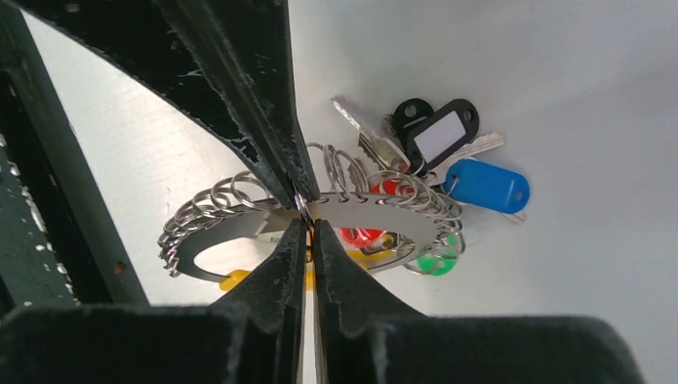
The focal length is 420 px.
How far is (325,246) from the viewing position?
113 millimetres

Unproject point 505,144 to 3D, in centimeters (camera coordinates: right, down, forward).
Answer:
(8.7, -2.5, 22.4)

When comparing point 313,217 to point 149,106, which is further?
point 149,106

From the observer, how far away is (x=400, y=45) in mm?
212

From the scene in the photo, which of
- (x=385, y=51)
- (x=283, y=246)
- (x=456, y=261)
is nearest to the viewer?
(x=283, y=246)

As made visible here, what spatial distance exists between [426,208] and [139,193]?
0.158 metres

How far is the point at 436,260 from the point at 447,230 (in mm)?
34

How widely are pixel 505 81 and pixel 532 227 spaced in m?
0.080

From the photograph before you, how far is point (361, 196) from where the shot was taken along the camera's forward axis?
0.546ft

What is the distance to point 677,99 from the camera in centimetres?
21.8

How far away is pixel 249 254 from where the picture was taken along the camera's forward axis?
230mm

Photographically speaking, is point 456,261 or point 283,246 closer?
point 283,246

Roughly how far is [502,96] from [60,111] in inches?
9.60

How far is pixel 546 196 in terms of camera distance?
0.230 metres

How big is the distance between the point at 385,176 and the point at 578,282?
0.431 feet

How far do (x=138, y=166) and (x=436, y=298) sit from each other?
0.604 ft

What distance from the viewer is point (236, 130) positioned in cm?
10.7

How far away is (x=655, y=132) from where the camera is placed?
0.222 metres

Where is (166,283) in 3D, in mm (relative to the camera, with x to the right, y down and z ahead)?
(-103, 54, 244)

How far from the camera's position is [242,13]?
0.270 ft

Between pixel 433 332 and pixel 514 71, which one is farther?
pixel 514 71

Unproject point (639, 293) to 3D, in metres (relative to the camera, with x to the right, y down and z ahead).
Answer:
(0.167, 0.056, 0.243)

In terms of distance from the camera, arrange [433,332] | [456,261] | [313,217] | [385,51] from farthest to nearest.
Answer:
[456,261] → [385,51] → [313,217] → [433,332]
